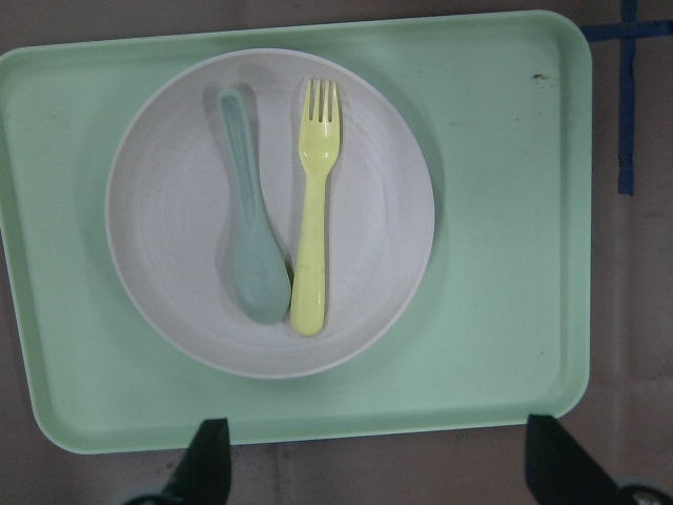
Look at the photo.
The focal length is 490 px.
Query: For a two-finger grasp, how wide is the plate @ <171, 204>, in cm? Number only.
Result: 19.8
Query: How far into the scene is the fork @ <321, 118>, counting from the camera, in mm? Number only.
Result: 297
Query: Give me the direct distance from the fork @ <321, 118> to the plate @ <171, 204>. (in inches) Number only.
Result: 4.2
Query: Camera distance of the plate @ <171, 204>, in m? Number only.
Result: 0.307
